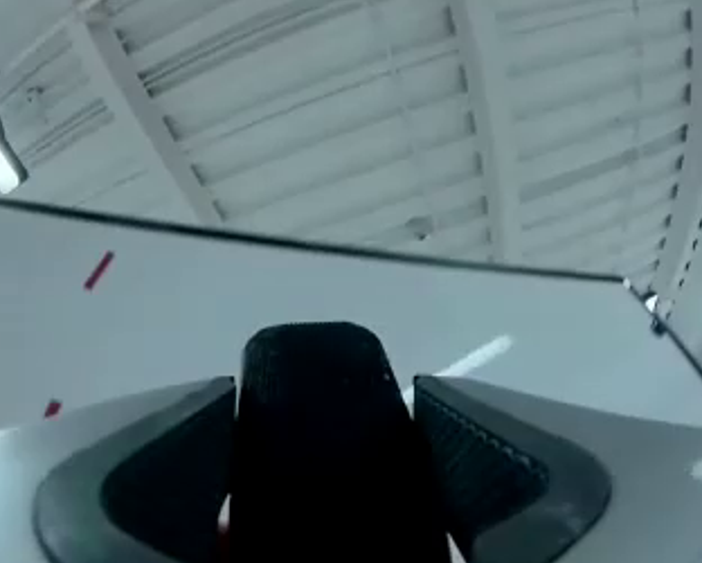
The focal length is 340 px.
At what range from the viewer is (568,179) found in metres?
1.842

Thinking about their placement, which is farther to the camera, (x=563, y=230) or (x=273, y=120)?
(x=563, y=230)

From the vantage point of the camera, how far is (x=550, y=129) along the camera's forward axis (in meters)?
1.612

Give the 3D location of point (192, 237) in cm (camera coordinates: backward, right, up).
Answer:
(-40.8, -20.5, 5.3)

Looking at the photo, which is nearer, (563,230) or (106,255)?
(106,255)

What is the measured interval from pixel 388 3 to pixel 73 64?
5.070ft

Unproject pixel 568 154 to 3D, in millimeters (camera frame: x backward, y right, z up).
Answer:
(-1725, 1286, 694)

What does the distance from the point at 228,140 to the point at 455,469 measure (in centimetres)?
172.8

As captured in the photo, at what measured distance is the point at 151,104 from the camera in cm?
130.3

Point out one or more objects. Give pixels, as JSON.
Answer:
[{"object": "eraser", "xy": [329, 525]}]

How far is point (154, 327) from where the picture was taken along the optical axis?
296mm

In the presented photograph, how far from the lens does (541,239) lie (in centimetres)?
215.5

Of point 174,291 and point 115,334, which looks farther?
point 174,291

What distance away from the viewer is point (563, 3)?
115.2 cm

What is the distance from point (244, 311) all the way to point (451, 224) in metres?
1.837

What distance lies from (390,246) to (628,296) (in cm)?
156.7

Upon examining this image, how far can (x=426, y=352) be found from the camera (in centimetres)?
36.0

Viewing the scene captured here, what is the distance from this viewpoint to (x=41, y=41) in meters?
0.849
